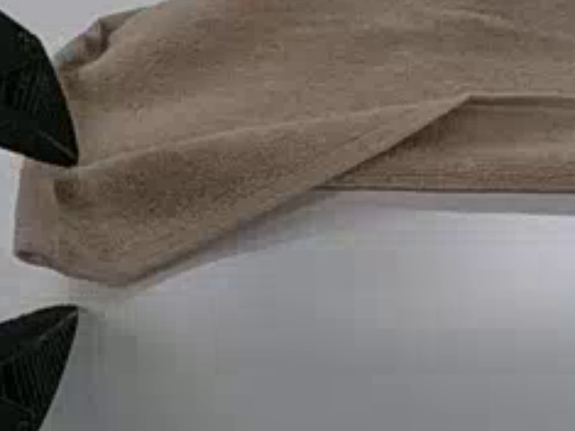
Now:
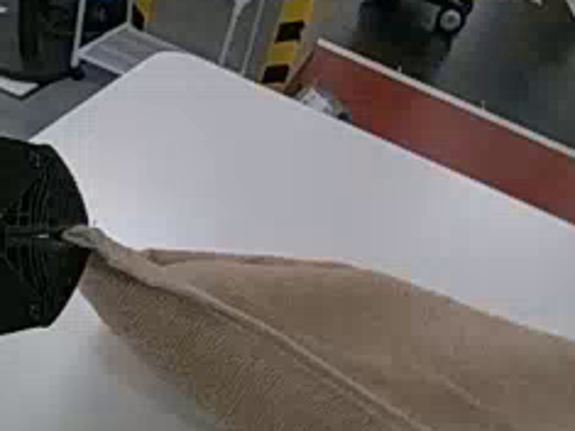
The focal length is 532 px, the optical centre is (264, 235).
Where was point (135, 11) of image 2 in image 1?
out of view
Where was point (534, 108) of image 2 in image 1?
out of view
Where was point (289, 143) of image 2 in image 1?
out of view
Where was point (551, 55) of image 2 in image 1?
out of view
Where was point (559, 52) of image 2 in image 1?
out of view
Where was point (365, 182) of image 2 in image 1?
out of view
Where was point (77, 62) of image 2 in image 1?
hidden
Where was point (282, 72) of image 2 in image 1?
out of view
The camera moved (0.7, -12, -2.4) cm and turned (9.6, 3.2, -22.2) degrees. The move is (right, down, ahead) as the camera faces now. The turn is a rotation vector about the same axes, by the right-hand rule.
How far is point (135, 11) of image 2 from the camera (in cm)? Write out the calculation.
Match in image 1: out of view, so can't triangulate
Depth by eye ≈ 220.5 cm
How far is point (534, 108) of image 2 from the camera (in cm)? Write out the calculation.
Match in image 1: out of view, so can't triangulate
Depth by eye ≈ 321.9 cm
